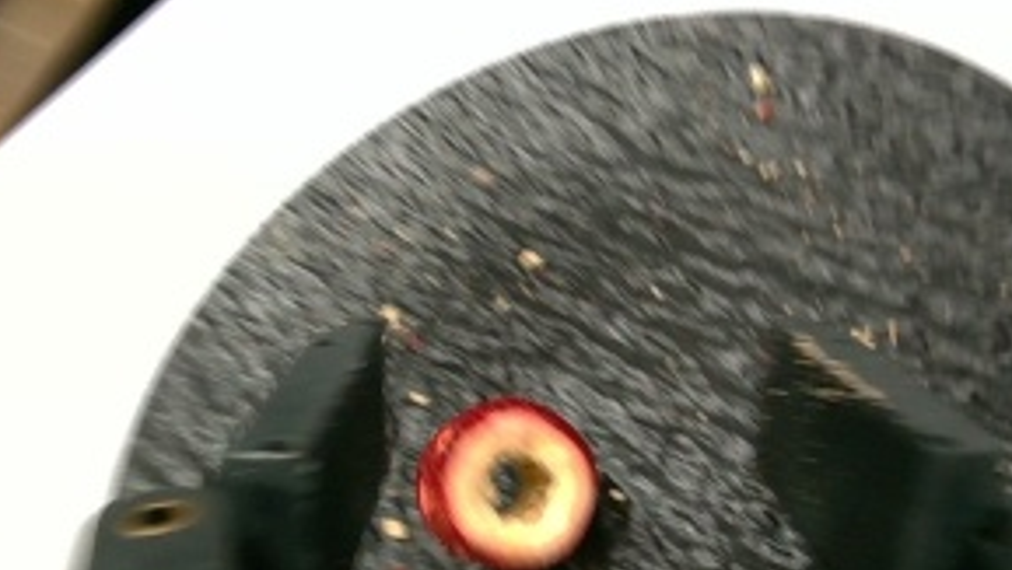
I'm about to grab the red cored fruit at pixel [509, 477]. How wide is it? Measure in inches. 1.2 inches
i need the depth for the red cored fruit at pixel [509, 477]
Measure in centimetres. 13.1 centimetres
